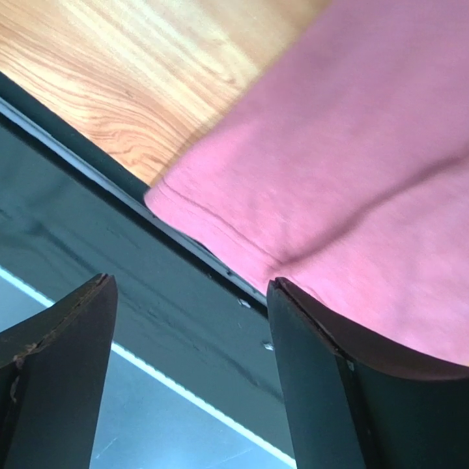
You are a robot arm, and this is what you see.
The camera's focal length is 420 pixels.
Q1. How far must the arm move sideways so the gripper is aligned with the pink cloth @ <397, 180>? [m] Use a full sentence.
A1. Relative to the jaws, the side-to-side position of the pink cloth @ <397, 180> is 0.103m to the right.

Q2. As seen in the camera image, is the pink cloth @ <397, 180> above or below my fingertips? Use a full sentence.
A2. The pink cloth @ <397, 180> appears above the fingertips in the camera image.

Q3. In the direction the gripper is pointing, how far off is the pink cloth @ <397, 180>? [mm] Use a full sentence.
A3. Along the gripper's pointing direction, the pink cloth @ <397, 180> lies ahead of the fingertips by 71mm.

